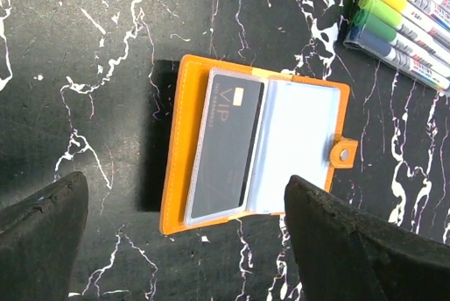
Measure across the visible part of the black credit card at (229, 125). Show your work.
True size: about 8.5 cm
Edges: (214, 213), (238, 77)
Size in the image = sqrt((238 - 214)^2 + (213 - 77)^2) = 138 px
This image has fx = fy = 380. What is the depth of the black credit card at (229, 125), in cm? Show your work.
Depth = focal length * true size / size in the image = 380 * 8.5 / 138 = 23.4 cm
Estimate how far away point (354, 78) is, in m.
0.303
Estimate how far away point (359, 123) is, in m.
0.315
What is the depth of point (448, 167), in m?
0.393
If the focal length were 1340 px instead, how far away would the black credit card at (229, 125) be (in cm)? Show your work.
Depth = focal length * true size / size in the image = 1340 * 8.5 / 138 = 82.5 cm
